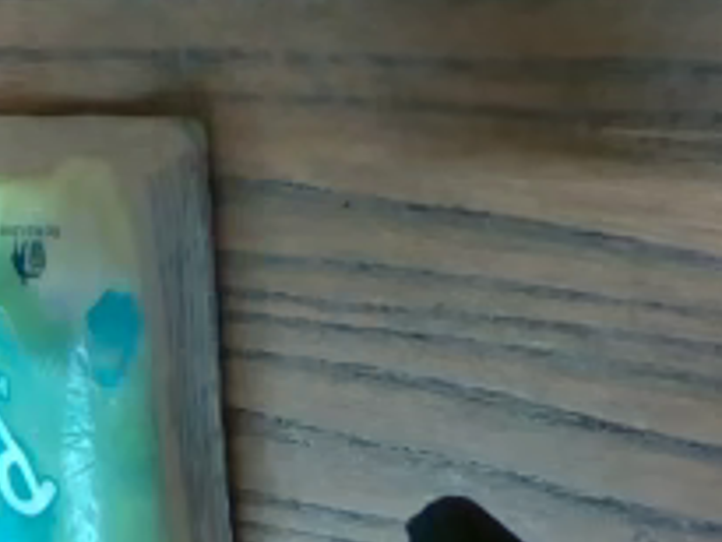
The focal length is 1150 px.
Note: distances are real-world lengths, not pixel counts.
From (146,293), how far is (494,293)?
4.3 cm

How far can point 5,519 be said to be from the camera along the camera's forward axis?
0.395 ft

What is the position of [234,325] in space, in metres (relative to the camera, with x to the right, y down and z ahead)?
(-0.016, 0.007, 0.143)

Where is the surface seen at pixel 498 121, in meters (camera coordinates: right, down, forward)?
(0.015, -0.017, 0.132)

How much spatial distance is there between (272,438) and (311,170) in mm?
35

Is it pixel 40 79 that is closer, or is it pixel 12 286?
pixel 12 286

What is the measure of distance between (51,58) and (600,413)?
0.077 meters

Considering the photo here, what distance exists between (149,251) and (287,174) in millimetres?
25

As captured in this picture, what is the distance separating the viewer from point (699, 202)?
0.133m

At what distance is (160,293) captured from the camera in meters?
0.121

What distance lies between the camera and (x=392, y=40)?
0.129 meters

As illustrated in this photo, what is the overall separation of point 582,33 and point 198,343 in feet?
0.180

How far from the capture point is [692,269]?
13.5cm

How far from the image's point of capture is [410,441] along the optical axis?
146 millimetres

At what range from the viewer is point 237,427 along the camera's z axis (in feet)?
0.485

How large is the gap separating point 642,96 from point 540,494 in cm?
4.9

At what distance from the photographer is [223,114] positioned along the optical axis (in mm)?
134

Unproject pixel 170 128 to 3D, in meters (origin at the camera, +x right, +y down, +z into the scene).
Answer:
(-0.022, -0.016, 0.129)

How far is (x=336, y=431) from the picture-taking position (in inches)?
5.78

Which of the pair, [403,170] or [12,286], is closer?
[12,286]
